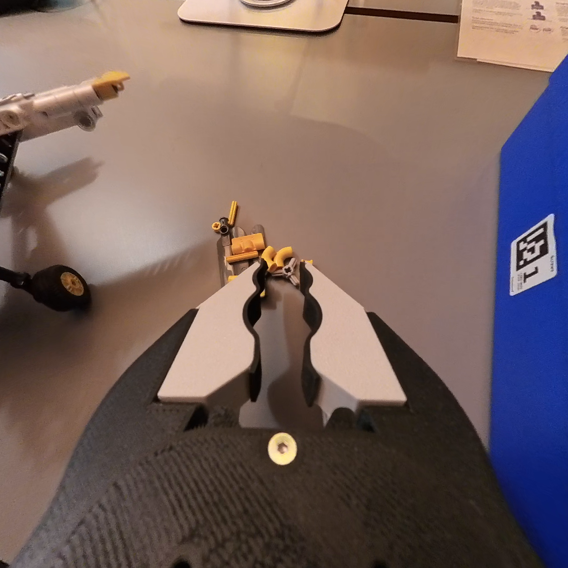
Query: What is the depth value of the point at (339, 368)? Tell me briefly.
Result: Somewhere near 0.072 m.
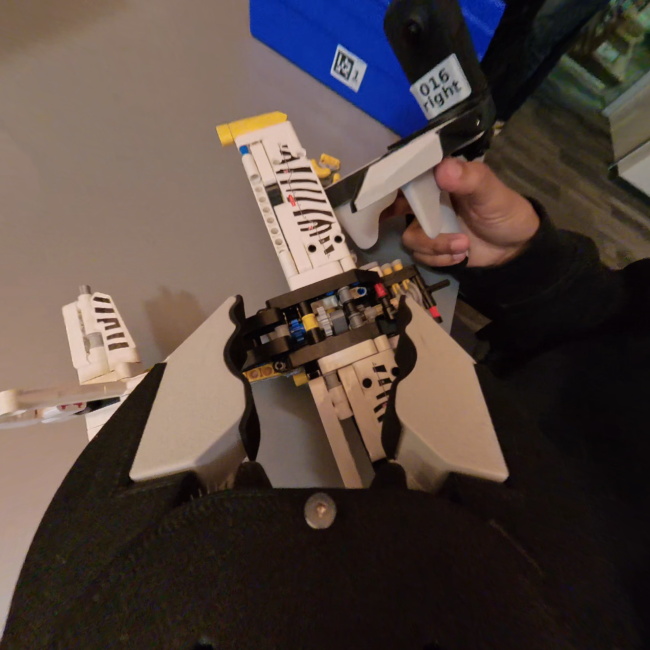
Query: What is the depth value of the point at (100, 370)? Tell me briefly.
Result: Somewhere near 0.136 m.
